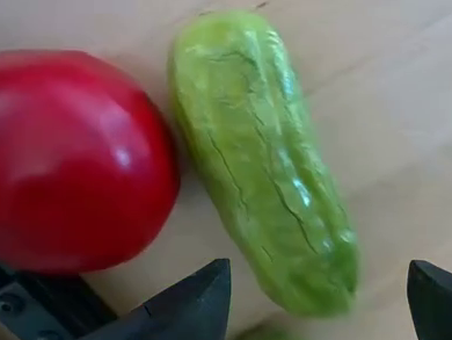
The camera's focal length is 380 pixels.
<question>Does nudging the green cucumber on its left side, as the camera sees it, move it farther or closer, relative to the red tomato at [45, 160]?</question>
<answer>farther</answer>
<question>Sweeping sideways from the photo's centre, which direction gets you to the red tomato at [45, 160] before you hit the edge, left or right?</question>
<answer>left</answer>
